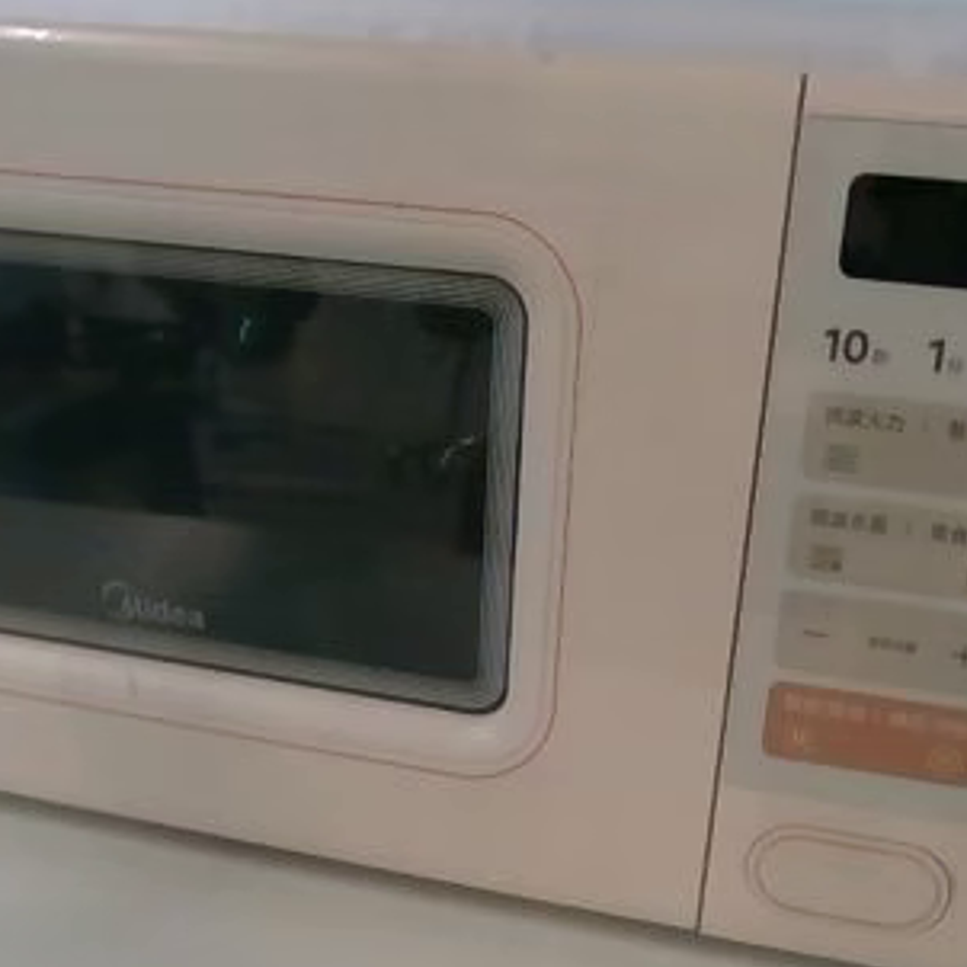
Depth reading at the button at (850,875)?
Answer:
Approximately 35.9 centimeters
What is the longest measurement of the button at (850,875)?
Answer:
Approximately 5.7 centimeters
